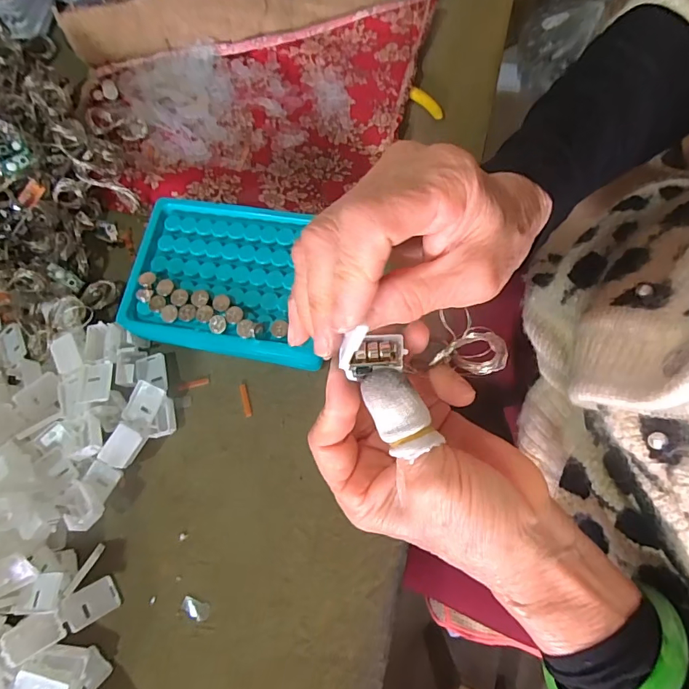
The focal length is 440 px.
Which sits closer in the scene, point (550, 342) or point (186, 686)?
point (186, 686)

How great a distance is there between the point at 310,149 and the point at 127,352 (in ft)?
0.673

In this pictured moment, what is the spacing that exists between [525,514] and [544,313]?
17.2 centimetres

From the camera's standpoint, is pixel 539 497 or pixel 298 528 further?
pixel 298 528

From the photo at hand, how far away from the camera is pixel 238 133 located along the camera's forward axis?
35.6 cm

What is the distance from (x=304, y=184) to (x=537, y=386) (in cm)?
22.5

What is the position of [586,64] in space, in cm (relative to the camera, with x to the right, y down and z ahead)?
(14.0, -16.2, 25.6)

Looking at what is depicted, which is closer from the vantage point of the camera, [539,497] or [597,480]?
[539,497]

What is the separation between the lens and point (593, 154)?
24.9 centimetres

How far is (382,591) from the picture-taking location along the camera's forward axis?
26.1 centimetres

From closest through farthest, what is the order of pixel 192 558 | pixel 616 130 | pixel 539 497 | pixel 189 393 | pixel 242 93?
pixel 539 497 < pixel 616 130 < pixel 192 558 < pixel 189 393 < pixel 242 93

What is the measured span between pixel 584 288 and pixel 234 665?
32.5 centimetres

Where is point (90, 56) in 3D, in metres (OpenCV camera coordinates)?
(-0.211, -0.239, 0.368)

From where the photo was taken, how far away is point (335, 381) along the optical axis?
19.7 centimetres

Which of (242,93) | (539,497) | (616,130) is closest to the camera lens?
(539,497)

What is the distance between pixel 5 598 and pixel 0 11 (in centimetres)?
47.1

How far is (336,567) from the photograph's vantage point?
0.266 meters

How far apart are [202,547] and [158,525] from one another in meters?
0.032

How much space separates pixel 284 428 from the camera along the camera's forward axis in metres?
0.290

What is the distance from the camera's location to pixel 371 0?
0.366 m

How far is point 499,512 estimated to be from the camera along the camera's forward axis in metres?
0.183

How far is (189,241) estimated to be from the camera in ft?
0.996

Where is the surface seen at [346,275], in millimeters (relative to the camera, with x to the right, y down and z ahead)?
(1, -25, 161)
